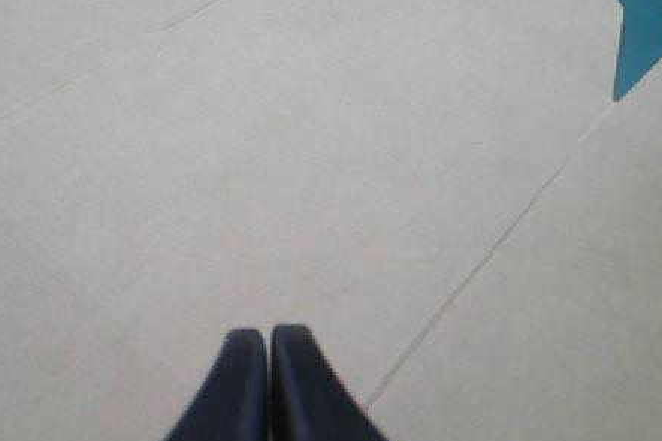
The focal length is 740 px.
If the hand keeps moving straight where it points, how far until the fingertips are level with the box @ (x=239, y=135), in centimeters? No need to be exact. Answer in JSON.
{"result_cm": 23}
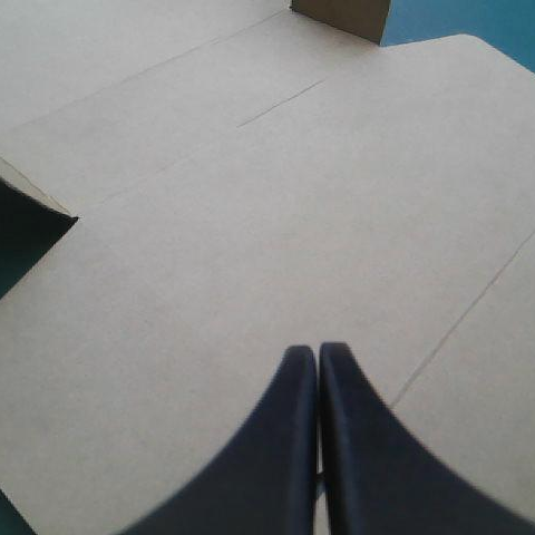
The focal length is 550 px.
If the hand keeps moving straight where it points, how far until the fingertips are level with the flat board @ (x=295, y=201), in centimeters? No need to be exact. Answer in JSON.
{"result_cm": 23}
